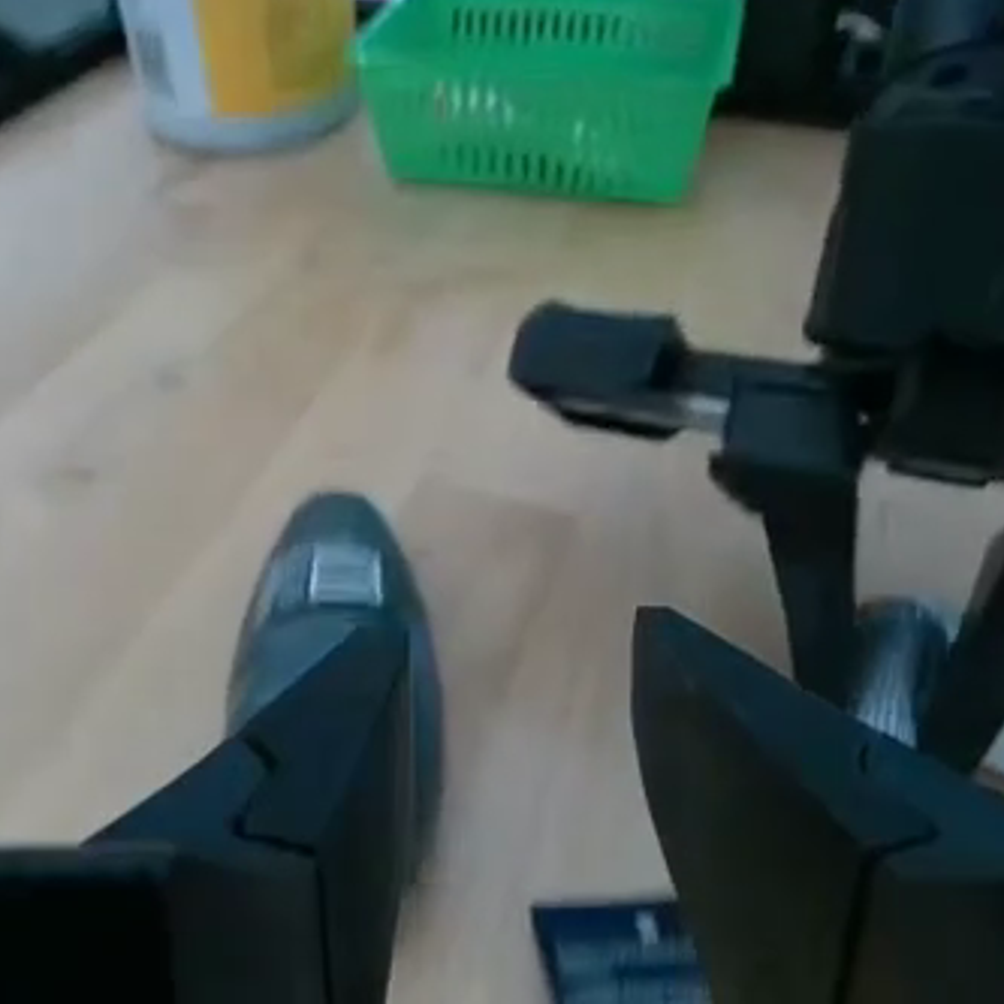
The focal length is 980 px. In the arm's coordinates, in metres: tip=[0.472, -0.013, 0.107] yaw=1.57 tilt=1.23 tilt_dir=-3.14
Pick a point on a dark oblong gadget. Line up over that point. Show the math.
Dark oblong gadget: at (327, 598)
Where the gripper would land: below the image
Error right in the image ≈ -0.031 m
Error up in the image ≈ 0.071 m
Image right, in the arm's axes = (cos(yaw), sin(yaw)) = (cos(1.57), sin(1.57)) = (0.001, 1.000)
Image up, in the arm's axes = (-sin(yaw), cos(yaw)) = (-1.000, 0.001)
Move = error right * image right + error up * image up = -0.031 * (0.001, 1.000) + 0.071 * (-1.000, 0.001) = (-0.071, -0.031) m
New position = tip + move = (0.472, -0.013) + (-0.071, -0.031) = (0.401, -0.044) m
Length of the move = sqrt((-0.071)^2 + (-0.031)^2) = 0.077 m
Already lined up (within 0.02 m)? 0.077 >= 0.02, so no
